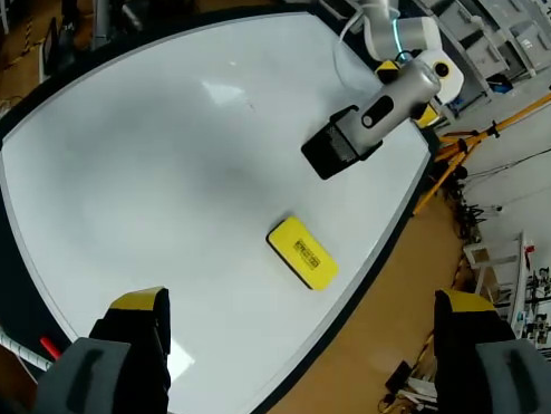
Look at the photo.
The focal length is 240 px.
### Where along the depth axis is the eraser seen at 301,251, counting from the camera?
31.6cm

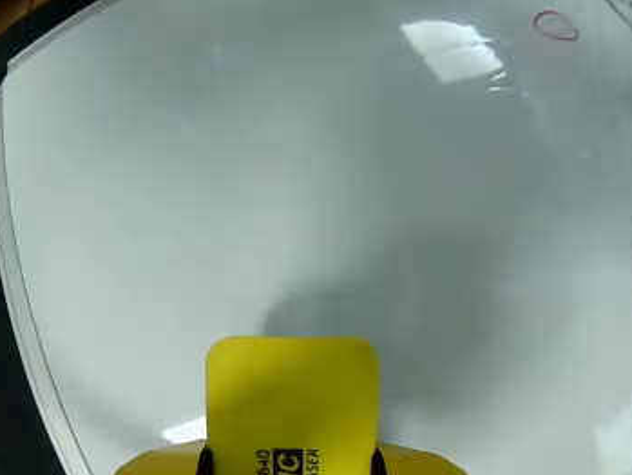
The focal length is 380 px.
### Where along the depth axis is the yellow eraser seen at 292,399, counting from the camera?
9.1cm

